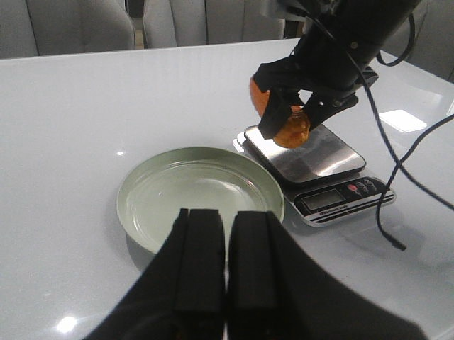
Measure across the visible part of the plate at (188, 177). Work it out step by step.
Physical size: about 19.3 cm
Opposite edges: (117, 206), (279, 188)
Size in the image = sqrt((279 - 117)^2 + (206 - 188)^2) = 163 px
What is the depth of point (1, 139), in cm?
52.2
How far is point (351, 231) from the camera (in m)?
0.43
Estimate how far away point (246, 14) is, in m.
1.20
